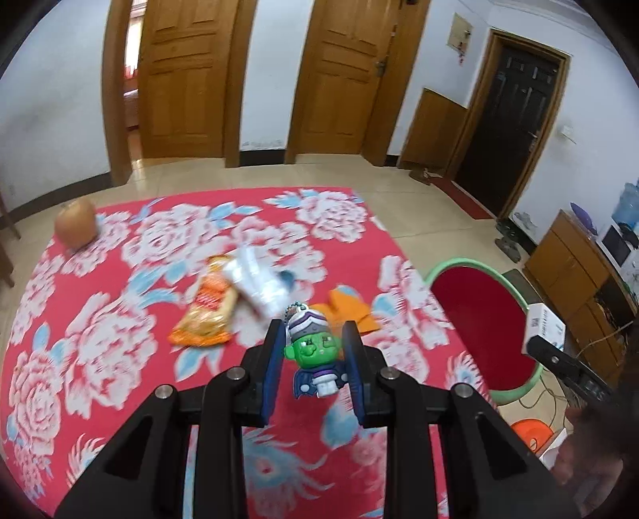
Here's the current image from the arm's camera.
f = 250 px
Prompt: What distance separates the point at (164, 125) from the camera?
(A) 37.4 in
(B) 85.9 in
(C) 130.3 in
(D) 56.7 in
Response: (D)

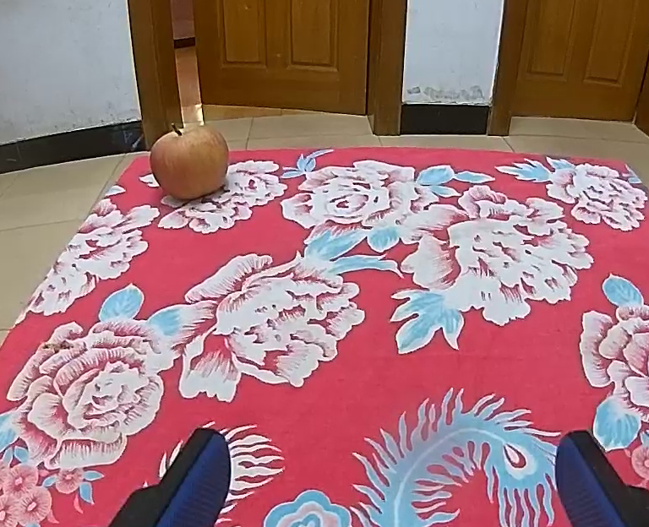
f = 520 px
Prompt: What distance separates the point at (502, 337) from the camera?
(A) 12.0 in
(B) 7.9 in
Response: (A)

